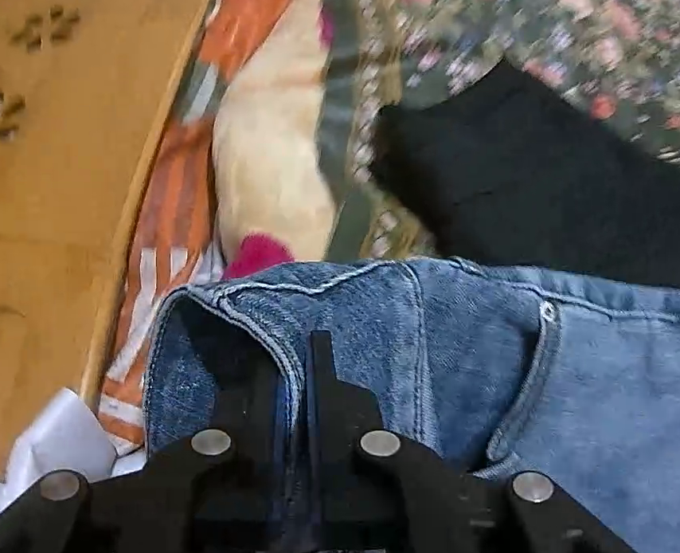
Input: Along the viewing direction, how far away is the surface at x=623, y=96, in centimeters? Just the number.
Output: 41.6
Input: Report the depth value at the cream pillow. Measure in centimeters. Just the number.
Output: 31.9
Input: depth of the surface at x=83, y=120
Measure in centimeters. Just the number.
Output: 33.4
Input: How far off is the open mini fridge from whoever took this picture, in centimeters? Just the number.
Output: Open mini fridge not found.
